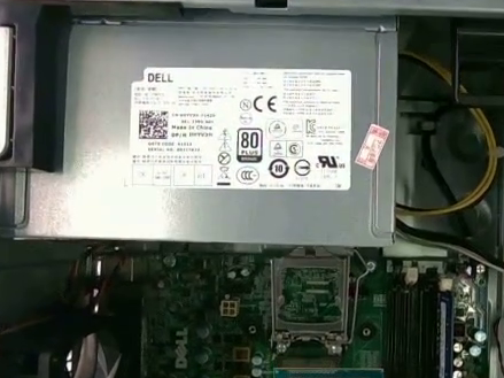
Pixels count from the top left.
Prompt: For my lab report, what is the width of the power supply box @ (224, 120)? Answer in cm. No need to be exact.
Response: 8 cm

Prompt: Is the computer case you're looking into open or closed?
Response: Open

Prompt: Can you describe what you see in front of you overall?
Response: I'm looking into an opened computer case. A silver metal power supply with a white label fills much of the upper part, with yellow and black cables to its right. Below it is a green circuit board with a metal-framed processor socket and upright memory slots on the right.

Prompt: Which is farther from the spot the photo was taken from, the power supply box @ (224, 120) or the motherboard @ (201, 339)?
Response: the motherboard

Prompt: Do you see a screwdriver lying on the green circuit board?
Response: No, there is no screwdriver visible on the circuit board.

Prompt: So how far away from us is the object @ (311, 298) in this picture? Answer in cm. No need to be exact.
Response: 30 cm

